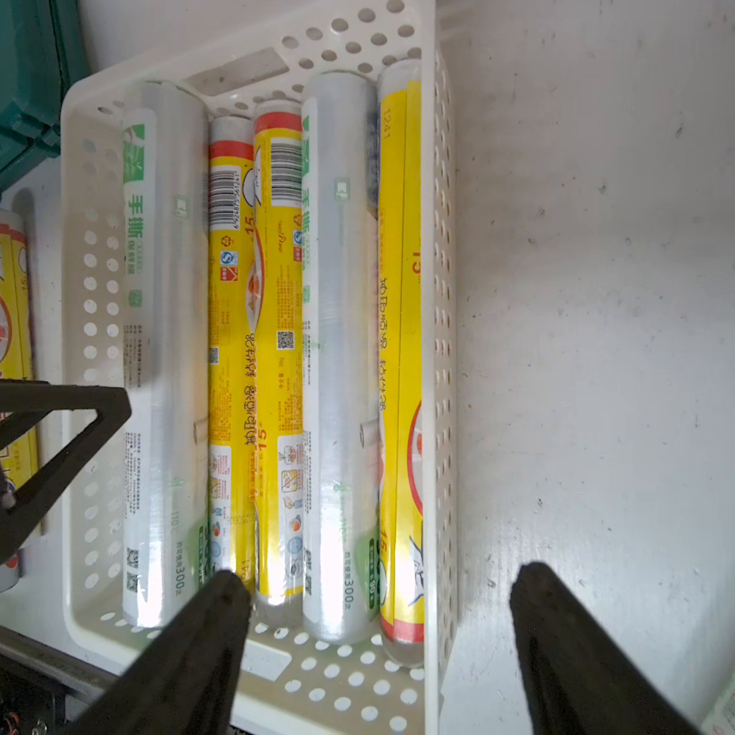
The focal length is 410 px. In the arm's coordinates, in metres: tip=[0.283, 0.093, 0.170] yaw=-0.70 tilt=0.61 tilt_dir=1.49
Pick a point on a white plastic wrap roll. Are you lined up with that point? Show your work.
White plastic wrap roll: at (164, 126)
Spot straight below the gripper: (472, 460)
Offset right in the picture ≈ -0.171 m
Offset up in the picture ≈ 0.184 m
Picture right, in the arm's axes = (cos(yaw), sin(yaw)) = (cos(-0.70), sin(-0.70)) = (0.765, -0.644)
Picture up, in the arm's axes = (-sin(yaw), cos(yaw)) = (0.644, 0.765)
Move = offset right × picture right + offset up × picture up = -0.171 × (0.765, -0.644) + 0.184 × (0.644, 0.765) = (-0.012, 0.251) m
Goal = tip + move = (0.283, 0.093) + (-0.012, 0.251) = (0.271, 0.344) m
Distance to move = √((-0.012)² + 0.251²) = 0.251 m
Lined up (within 0.02 m)? 0.251 ≥ 0.02, so no
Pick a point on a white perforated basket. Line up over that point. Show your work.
White perforated basket: at (311, 687)
Spot straight below the gripper: (472, 460)
Offset right in the picture ≈ -0.077 m
Offset up in the picture ≈ -0.111 m
Picture right, in the arm's axes = (cos(yaw), sin(yaw)) = (cos(-0.70), sin(-0.70)) = (0.765, -0.644)
Picture up, in the arm's axes = (-sin(yaw), cos(yaw)) = (0.644, 0.765)
Move = offset right × picture right + offset up × picture up = -0.077 × (0.765, -0.644) + (-0.111) × (0.644, 0.765) = (-0.130, -0.035) m
Goal = tip + move = (0.283, 0.093) + (-0.130, -0.035) = (0.153, 0.058) m
Distance to move = √((-0.130)² + (-0.035)²) = 0.135 m
Lined up already (within 0.02 m)? 0.135 ≥ 0.02, so no
